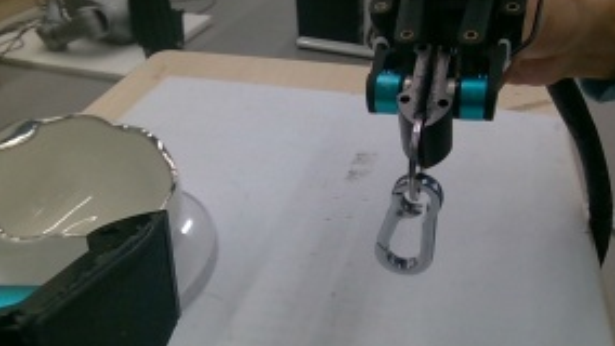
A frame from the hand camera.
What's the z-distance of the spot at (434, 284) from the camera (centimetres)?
35.0 cm
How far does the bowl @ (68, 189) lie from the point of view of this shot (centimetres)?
38.0 cm
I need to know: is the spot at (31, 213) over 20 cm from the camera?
yes
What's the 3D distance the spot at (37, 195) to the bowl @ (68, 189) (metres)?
0.024 m
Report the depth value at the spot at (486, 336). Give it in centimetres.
31.1 cm
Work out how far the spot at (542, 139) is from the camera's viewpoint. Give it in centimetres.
49.6 cm
